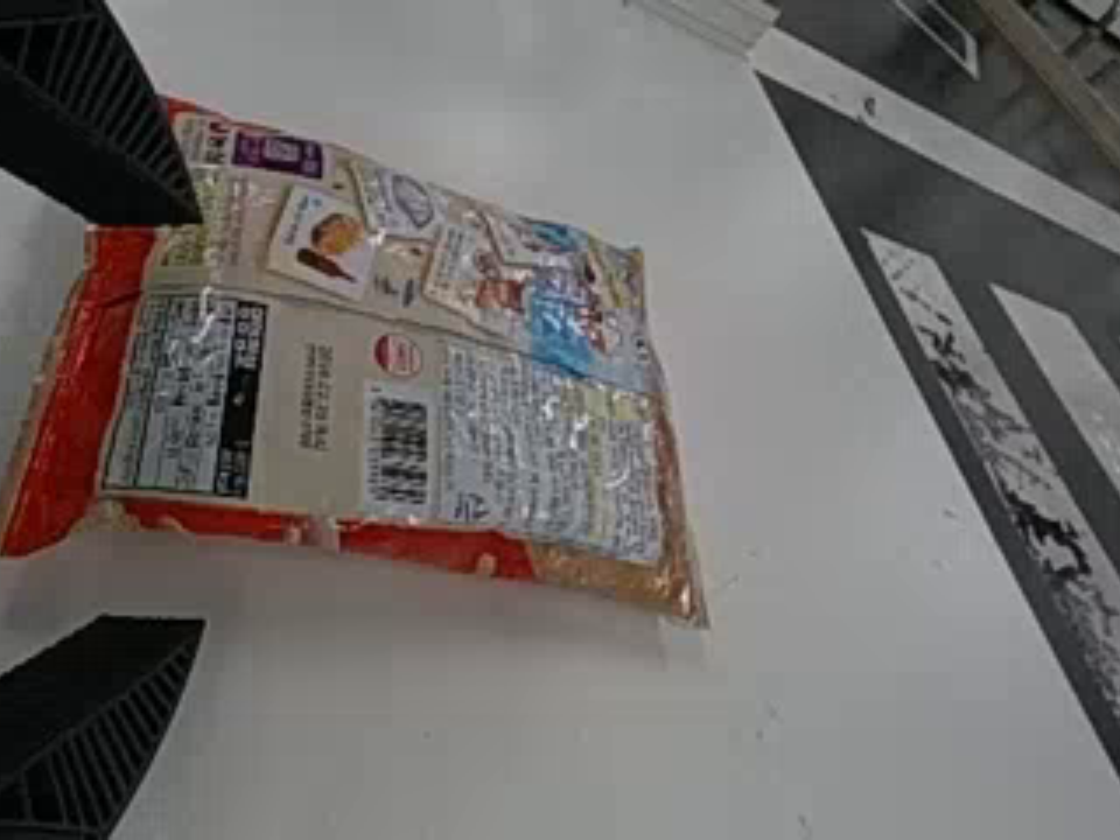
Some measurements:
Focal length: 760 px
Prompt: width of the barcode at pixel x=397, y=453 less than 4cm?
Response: Yes.

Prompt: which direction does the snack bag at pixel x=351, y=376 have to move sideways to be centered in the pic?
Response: Right.

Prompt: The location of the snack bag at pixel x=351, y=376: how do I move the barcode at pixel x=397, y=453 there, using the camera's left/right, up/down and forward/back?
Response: 1.3cm to the left, 2.2cm up, 0.3cm forward.

